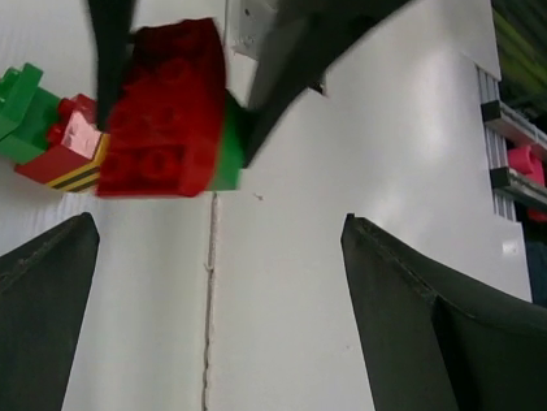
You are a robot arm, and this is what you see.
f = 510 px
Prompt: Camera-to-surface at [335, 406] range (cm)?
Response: around 43.6 centimetres

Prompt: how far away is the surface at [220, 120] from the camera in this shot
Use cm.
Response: around 17.0 centimetres

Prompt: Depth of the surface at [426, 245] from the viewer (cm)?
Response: around 59.3 centimetres

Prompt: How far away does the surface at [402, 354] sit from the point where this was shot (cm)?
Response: around 10.3 centimetres

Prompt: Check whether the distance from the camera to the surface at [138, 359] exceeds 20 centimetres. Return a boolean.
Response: true

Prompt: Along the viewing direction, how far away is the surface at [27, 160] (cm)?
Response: around 26.3 centimetres

